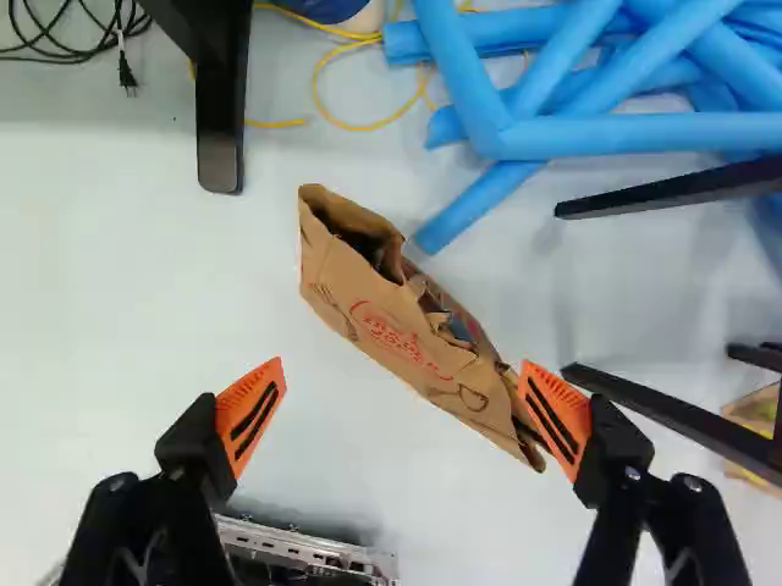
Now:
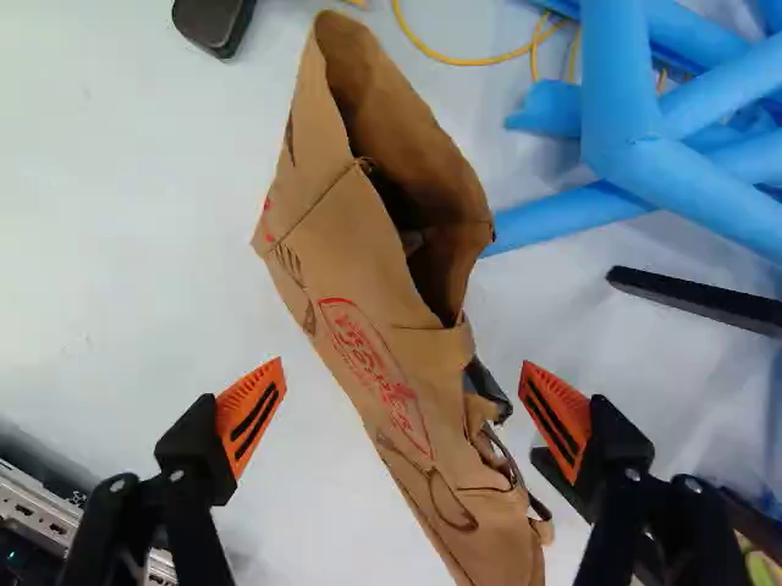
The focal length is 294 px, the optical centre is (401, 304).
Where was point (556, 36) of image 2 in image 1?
[435, 73]
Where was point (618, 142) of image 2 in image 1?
[490, 136]
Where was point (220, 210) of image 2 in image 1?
[269, 285]
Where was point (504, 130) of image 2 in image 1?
[427, 150]
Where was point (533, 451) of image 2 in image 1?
[562, 371]
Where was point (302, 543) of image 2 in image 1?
[413, 505]
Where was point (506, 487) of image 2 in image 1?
[475, 357]
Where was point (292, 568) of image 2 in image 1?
[413, 528]
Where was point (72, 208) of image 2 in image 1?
[182, 321]
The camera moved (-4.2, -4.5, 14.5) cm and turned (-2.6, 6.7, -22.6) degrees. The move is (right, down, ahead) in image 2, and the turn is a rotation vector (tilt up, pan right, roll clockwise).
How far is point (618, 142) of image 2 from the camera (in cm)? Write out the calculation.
Same point in image 1: (490, 136)
Lens distortion: small
With the camera's turn undone = (490, 136) rotated by (2.6, -6.7, 22.6) degrees = (515, 166)
Disparity in x = 515 - 618 = -103 px
Pixels from centre = 515 - 401 = 114 px
Depth = (focal length * move right - pixels from centre * move ahead) / disparity = (294 * (-4.2) - 114 * 14.5) / (-103) = (-1234.8 - 1653) / (-103) = -2887.8 / (-103) = 28.0 cm
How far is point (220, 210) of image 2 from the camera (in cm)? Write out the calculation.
Same point in image 1: (269, 285)
Lens distortion: small
With the camera's turn undone = (269, 285) rotated by (2.6, -6.7, 22.6) degrees = (247, 211)
Disparity in x = 247 - 220 = 27 px
Pixels from centre = 247 - 401 = -154 px
Depth = (focal length * move right - pixels from centre * move ahead) / disparity = (294 * (-4.2) - (-154) * 14.5) / 27 = (-1234.8 - (-2233)) / 27 = 998.2 / 27 = 37.0 cm
